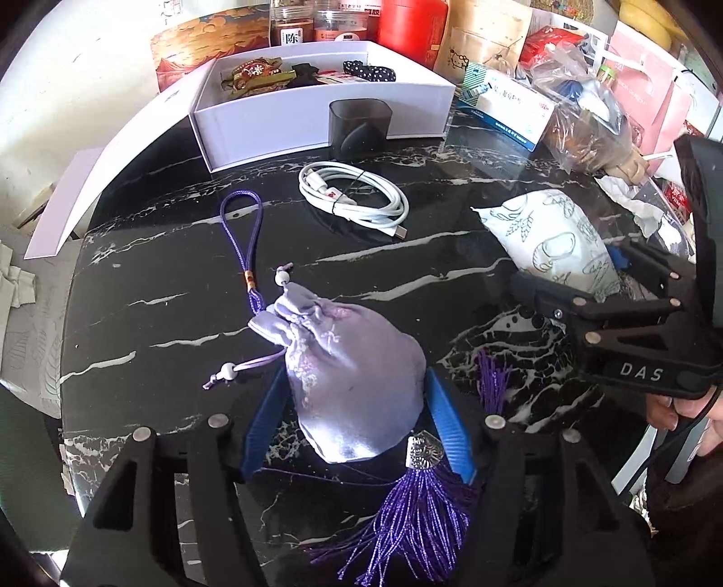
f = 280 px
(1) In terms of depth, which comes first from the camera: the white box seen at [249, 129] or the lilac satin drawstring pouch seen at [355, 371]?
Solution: lilac satin drawstring pouch
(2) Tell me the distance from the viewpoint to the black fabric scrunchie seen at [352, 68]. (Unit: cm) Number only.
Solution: 29.2
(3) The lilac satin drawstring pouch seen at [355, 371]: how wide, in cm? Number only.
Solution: 4.9
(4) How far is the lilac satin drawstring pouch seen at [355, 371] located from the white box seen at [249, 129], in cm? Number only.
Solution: 19.1
